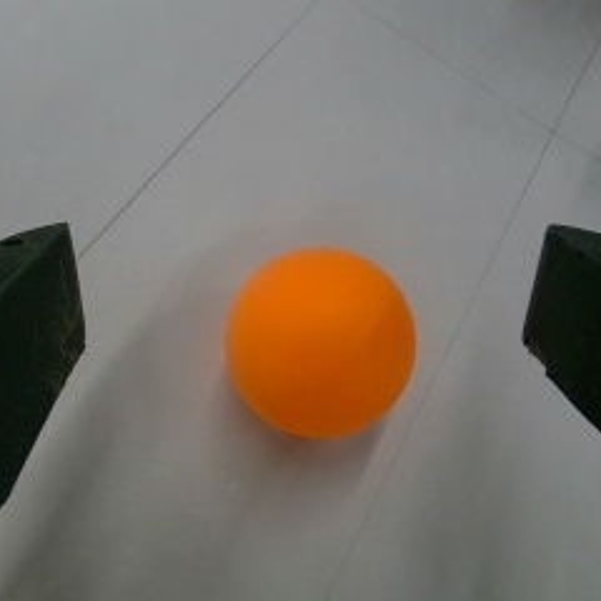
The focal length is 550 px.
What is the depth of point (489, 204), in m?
0.17
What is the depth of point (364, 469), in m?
0.13
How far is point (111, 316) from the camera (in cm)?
12.9
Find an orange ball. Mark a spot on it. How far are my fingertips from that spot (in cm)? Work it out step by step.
Where the fingertips would meet: at (294, 277), depth: about 10.8 cm
Orange ball: at (319, 326), depth: about 9.9 cm
Forward = object depth - fingertip depth = 9.9 - 10.8 = -0.9 cm
Right of the fingertips: about 0.4 cm
Down from the fingertips: about 0.9 cm
Distance = sqrt(forward^2 + right^2 + down^2) = sqrt((-0.9)^2 + 0.4^2 + 0.9^2) = 1.3 cm
